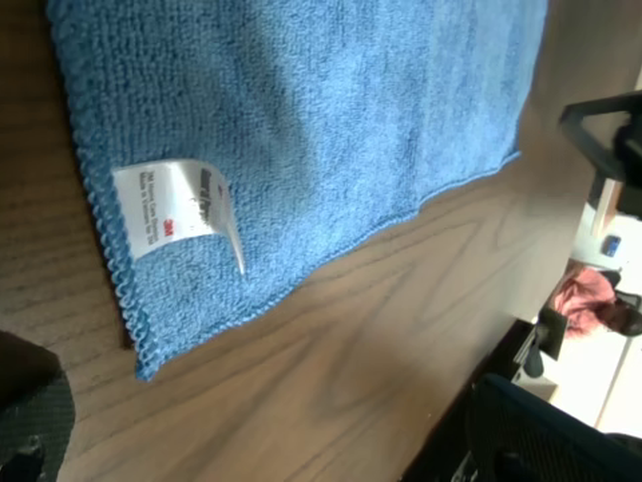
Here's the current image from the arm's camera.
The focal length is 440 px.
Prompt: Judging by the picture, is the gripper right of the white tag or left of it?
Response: Right

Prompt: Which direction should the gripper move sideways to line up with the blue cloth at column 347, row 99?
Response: Right

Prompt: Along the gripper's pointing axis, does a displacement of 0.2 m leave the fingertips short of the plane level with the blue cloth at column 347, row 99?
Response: No

